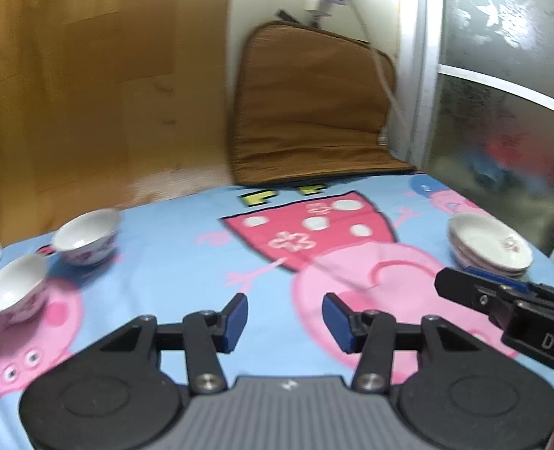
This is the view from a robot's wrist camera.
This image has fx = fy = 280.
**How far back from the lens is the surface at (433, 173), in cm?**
About 60.7 centimetres.

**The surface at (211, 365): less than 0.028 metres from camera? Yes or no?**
No.

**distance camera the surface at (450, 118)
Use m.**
About 0.513 metres.

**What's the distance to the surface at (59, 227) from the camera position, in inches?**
About 13.0 inches.

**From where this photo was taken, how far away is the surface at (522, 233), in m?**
About 0.413 metres.

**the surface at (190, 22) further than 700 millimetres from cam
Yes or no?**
No.

